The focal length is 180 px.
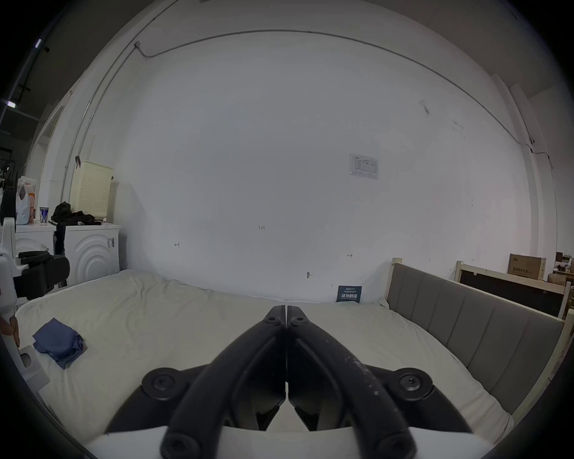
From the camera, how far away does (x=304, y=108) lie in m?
1.166

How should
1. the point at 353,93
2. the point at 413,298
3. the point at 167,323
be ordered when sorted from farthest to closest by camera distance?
1. the point at 353,93
2. the point at 413,298
3. the point at 167,323

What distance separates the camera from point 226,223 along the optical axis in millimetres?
1177

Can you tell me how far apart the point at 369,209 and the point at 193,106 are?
5.479 feet

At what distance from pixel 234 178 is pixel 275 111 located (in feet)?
1.965

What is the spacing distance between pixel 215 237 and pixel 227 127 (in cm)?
83.4

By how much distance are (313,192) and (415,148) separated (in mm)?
1006

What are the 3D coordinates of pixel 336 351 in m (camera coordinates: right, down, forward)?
(0.020, 0.050, 0.060)

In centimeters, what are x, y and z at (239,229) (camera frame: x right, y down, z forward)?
(-31.8, 0.3, 117.6)

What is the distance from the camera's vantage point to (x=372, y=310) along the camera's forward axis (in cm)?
97.5

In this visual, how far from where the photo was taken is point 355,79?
3.804 feet

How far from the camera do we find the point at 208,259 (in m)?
1.177

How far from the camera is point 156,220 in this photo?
46.79 inches

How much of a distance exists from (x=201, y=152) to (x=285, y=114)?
2.275 ft

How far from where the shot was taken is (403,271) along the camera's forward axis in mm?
941

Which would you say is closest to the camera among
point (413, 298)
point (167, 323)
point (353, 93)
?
point (167, 323)

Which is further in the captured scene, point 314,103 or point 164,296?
point 314,103

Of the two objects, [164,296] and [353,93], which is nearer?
[164,296]

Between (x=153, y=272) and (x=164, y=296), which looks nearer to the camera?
(x=164, y=296)

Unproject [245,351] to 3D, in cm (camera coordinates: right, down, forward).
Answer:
(-1.7, 5.0, 6.2)

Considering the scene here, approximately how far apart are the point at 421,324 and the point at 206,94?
2208 mm

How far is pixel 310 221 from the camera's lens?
3.852ft

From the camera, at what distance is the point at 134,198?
1.197 m
